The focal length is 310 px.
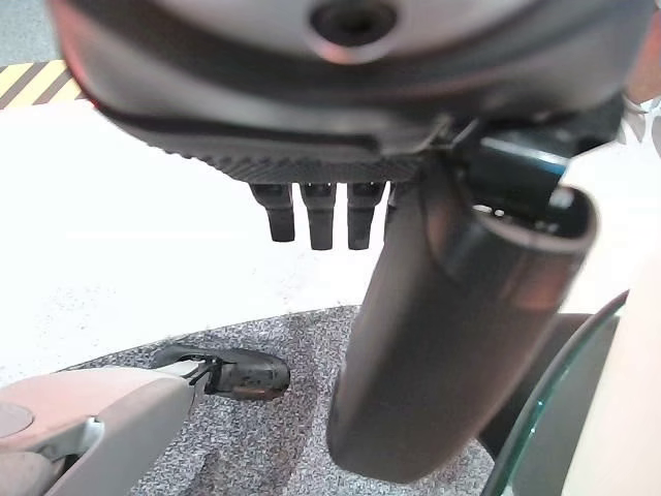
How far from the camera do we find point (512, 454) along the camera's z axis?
0.178 m

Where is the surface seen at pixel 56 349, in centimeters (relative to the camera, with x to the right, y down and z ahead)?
(-43.0, 13.1, 45.8)

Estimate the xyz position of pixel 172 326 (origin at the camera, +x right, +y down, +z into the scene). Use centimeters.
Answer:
(-27.4, 10.2, 49.4)

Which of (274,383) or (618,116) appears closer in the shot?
(618,116)

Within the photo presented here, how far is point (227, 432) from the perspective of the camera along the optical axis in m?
0.470

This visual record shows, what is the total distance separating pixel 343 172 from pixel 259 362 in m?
0.461

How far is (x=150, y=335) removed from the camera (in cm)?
48.4

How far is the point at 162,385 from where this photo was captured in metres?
0.261

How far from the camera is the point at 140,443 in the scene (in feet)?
0.708

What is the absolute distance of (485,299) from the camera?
0.167ft

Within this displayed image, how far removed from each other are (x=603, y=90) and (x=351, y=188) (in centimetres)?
10.9

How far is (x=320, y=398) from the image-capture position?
510mm

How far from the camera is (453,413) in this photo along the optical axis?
0.211 ft

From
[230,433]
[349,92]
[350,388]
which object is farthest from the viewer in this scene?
[230,433]

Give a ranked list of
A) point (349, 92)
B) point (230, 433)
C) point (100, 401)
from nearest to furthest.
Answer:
point (349, 92), point (100, 401), point (230, 433)

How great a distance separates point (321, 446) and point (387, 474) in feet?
1.558

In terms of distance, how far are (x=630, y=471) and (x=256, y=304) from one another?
47.6 centimetres

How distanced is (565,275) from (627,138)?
112.4 cm

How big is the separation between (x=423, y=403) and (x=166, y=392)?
0.269m

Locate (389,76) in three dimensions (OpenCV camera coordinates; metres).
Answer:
(0.007, -0.028, 0.047)

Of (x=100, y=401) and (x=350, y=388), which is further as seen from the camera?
(x=100, y=401)

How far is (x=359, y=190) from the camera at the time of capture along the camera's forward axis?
147mm

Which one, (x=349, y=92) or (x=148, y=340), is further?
(x=148, y=340)
